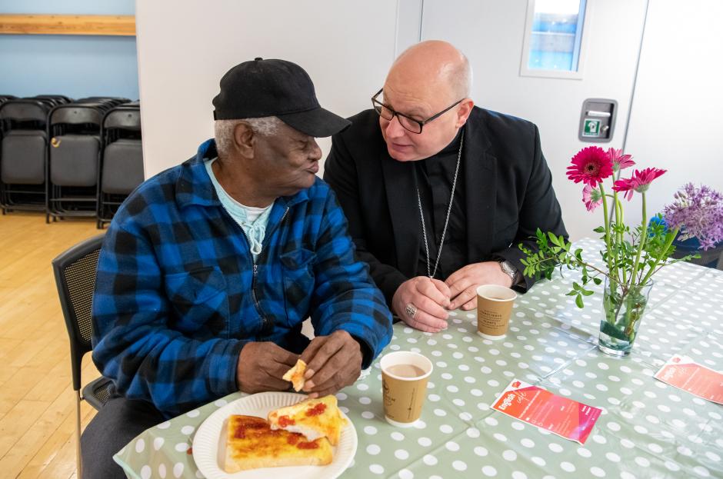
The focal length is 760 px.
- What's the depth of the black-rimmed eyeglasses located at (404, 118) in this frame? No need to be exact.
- Roughly 1.64 meters.
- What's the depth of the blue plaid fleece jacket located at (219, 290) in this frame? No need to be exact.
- Roughly 1.38 meters.
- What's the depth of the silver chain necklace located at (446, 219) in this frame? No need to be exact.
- Roughly 1.82 meters.
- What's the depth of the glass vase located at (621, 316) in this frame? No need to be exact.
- Roughly 1.35 meters.
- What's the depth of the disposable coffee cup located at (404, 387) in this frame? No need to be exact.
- Roughly 1.12 meters.
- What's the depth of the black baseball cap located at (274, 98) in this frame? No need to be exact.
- Roughly 1.32 meters.
